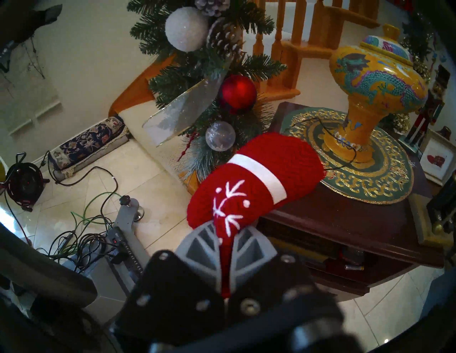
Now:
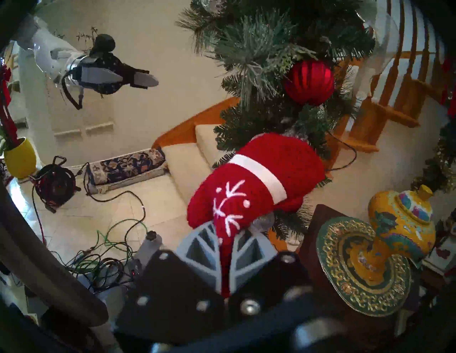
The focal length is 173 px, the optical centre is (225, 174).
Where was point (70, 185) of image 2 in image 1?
[38, 179]
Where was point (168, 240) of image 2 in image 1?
[146, 202]
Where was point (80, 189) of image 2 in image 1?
[48, 180]
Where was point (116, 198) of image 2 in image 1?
[85, 177]
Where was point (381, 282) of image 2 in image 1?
[373, 164]
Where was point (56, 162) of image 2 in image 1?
[18, 160]
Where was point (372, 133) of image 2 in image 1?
[331, 37]
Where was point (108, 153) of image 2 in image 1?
[64, 133]
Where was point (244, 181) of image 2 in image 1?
moved
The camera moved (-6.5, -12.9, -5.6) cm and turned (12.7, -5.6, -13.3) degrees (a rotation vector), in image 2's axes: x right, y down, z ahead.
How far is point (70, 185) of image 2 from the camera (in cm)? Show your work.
In image 1: (38, 179)
Lens distortion: too large to triangulate
Depth by eye ≈ 122.2 cm
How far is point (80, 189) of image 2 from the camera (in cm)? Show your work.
In image 1: (48, 180)
Lens distortion: too large to triangulate
Depth by eye ≈ 132.2 cm
